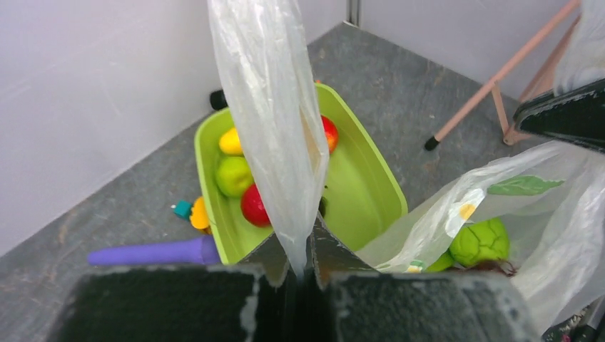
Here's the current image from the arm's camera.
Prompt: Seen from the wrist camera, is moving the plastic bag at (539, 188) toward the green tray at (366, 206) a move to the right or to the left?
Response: left

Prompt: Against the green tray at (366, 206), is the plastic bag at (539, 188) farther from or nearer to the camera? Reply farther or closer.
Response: closer

